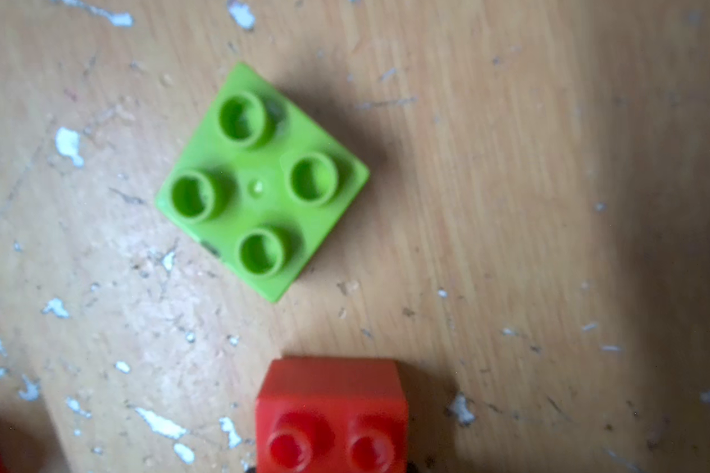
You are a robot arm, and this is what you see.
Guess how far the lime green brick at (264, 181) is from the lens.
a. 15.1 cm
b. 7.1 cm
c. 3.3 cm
b. 7.1 cm
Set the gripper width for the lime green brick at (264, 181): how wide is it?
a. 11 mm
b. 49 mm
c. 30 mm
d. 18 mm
c. 30 mm
